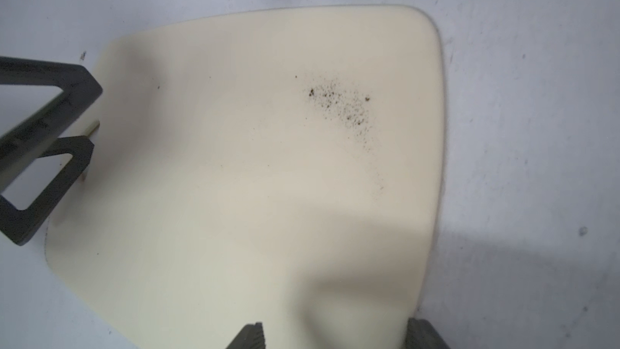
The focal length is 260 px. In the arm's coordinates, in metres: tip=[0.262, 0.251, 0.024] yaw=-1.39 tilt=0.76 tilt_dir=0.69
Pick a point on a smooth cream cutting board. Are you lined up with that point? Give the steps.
Smooth cream cutting board: at (252, 206)
Going straight down, the gripper lands at: (328, 315)
Offset right in the image ≈ -0.041 m
Offset up in the image ≈ 0.043 m
Image right, in the arm's axes = (cos(yaw), sin(yaw)) = (cos(-1.39), sin(-1.39)) = (0.180, -0.984)
Image up, in the arm's axes = (-sin(yaw), cos(yaw)) = (0.984, 0.180)
Move = offset right × image right + offset up × image up = -0.041 × (0.180, -0.984) + 0.043 × (0.984, 0.180) = (0.035, 0.048) m
New position = tip + move = (0.262, 0.251) + (0.035, 0.048) = (0.297, 0.299) m
Length of the move = √(0.035² + 0.048²) = 0.059 m
Lined up (within 0.02 m)? 0.059 ≥ 0.02, so no
